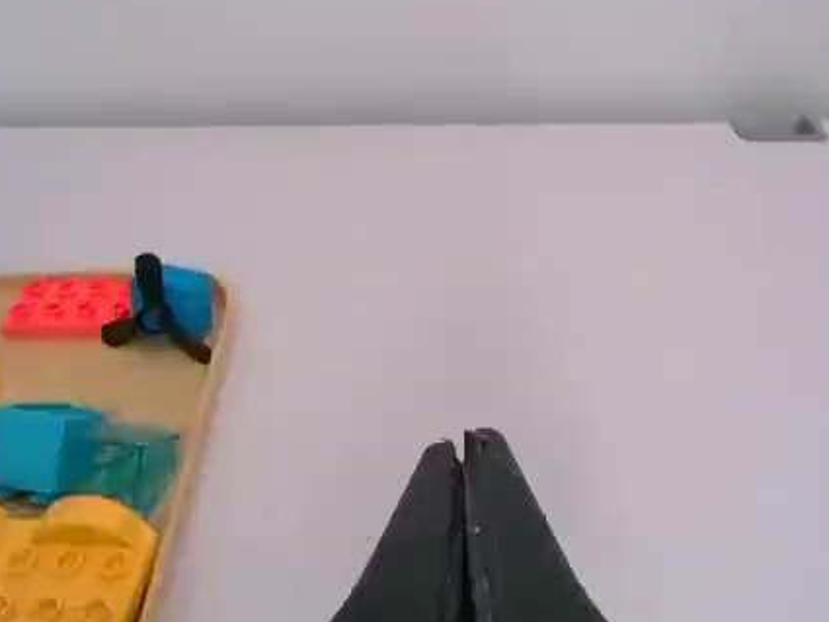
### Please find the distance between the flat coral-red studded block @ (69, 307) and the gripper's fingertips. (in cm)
34.4 centimeters

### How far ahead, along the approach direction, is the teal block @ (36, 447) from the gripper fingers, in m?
0.147 meters

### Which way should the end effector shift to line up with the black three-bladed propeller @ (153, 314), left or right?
left

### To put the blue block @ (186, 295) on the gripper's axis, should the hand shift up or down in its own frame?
down

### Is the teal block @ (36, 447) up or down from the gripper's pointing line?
down

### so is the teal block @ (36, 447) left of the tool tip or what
yep

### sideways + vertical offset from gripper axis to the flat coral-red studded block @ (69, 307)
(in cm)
19.6 centimeters left and 14.1 centimeters down

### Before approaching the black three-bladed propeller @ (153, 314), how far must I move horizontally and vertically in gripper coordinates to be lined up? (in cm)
14.4 centimeters left and 13.1 centimeters down

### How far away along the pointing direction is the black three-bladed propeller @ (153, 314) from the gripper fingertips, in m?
0.225 meters

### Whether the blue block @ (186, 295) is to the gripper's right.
nope

